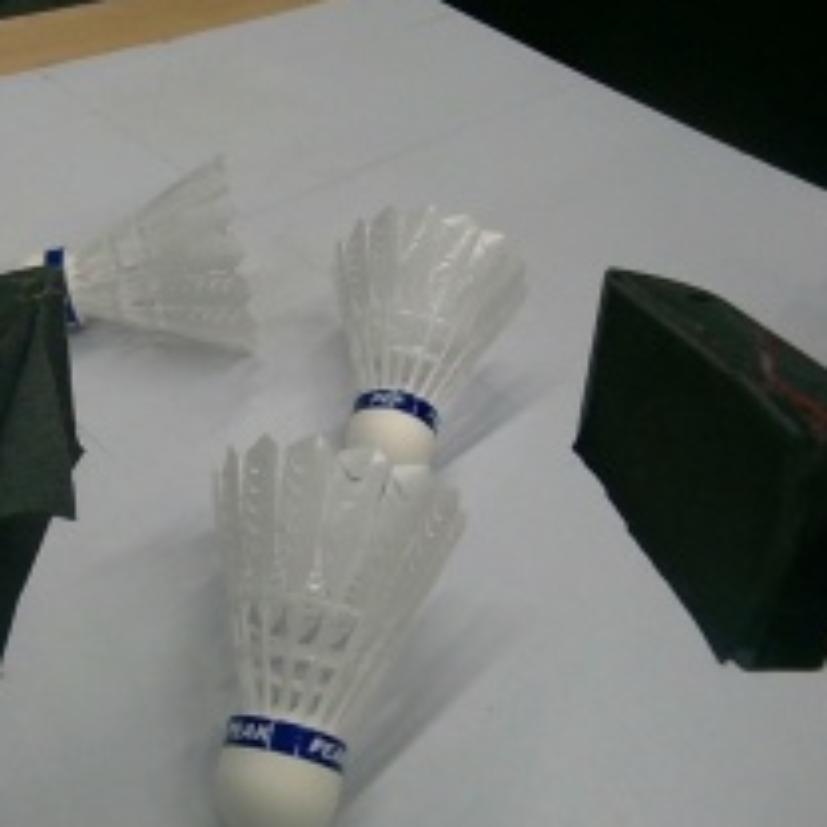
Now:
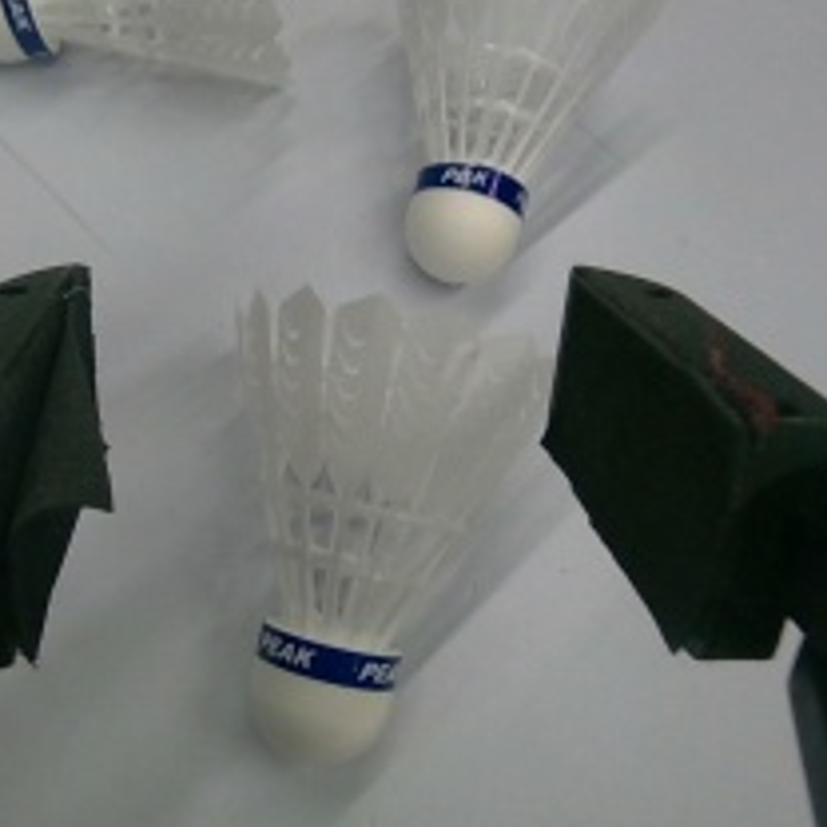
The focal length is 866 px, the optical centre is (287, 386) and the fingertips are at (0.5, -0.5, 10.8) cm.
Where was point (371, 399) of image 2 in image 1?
[312, 511]
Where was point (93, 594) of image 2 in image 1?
[80, 717]
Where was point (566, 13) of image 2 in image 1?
[454, 291]
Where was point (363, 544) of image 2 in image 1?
[310, 633]
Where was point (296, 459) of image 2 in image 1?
[256, 569]
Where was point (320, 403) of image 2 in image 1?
[274, 518]
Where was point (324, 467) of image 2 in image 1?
[278, 571]
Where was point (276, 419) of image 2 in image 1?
[241, 540]
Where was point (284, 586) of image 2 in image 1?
[244, 682]
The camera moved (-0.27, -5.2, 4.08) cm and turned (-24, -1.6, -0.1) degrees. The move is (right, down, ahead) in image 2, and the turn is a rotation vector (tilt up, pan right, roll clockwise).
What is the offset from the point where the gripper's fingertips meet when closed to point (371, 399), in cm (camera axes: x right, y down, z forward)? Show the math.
Same point in image 1: (312, 511)
Lens distortion: small
With the camera's turn undone = (312, 511) rotated by (24, 1.6, 0.1) degrees = (338, 141)
Parallax in y = 141 - 399 = -258 px
Pixels from centre = 141 - 386 = -245 px
Depth = (focal length * move down - pixels from centre * move ahead) / parallax = (866 * (-5.2) - (-245) * 4.08) / (-258) = (-4503.2 - (-999.6)) / (-258) = -3503.6 / (-258) = 13.6 cm
Right of the camera = (x - centre x) * depth / focal length = (371 - 287) * 13.6 / 866 = 1.3 cm
Down from the camera = (y - centre y) * depth / focal length = (399 - 386) * 13.6 / 866 = 0.2 cm
From the fingertips = (right, down, depth) - fingertips = (1.3, 0.2, 13.6) - (0.5, -0.5, 10.8) = (0.8, 0.7, 2.8) cm
If I closed now, would that point be between the fingertips? no
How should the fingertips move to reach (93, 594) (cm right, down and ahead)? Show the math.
Same point in image 1: (80, 717)
Lens distortion: small
With the camera's turn undone = (80, 717) rotated by (24, 1.6, 0.1) degrees = (118, 338)
Parallax in y = 338 - 594 = -256 px
Pixels from centre = 338 - 386 = -48 px
Depth = (focal length * move down - pixels from centre * move ahead) / parallax = (866 * (-5.2) - (-48) * 4.08) / (-256) = (-4503.2 - (-195.84)) / (-256) = -4307.36 / (-256) = 16.8 cm
Right of the camera = (x - centre x) * depth / focal length = (93 - 287) * 16.8 / 866 = -3.8 cm
Down from the camera = (y - centre y) * depth / focal length = (594 - 386) * 16.8 / 866 = 4.0 cm
From the fingertips = (right, down, depth) - fingertips = (-3.8, 4.0, 16.8) - (0.5, -0.5, 10.8) = (-4.3, 4.5, 6.0) cm
If I closed now, would that point be between the fingertips? no
